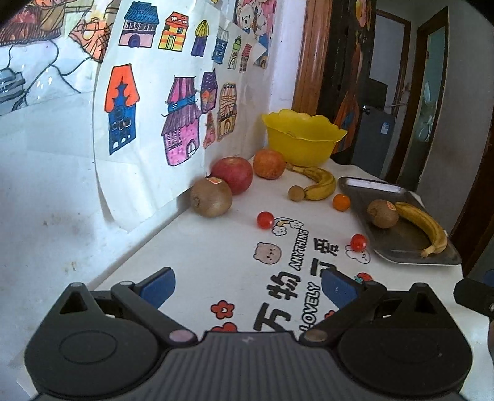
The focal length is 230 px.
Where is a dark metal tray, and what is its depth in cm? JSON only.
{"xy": [400, 244], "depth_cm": 32.5}
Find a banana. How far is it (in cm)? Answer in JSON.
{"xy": [409, 212], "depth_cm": 37.3}
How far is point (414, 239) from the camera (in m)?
0.338
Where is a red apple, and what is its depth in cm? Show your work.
Location: (234, 170)
Opposite edges: (219, 160), (249, 185)
Apparent size = √((249 − 219)² + (185 − 160)²) = 39 px
True size ≈ 6.6 cm
Depth = focal length × true size ÷ apparent size = 230 × 6.6 ÷ 39 = 38.9 cm
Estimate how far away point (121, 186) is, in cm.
19.2
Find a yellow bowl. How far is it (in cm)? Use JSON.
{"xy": [306, 144], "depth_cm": 48.3}
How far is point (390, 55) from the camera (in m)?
1.638
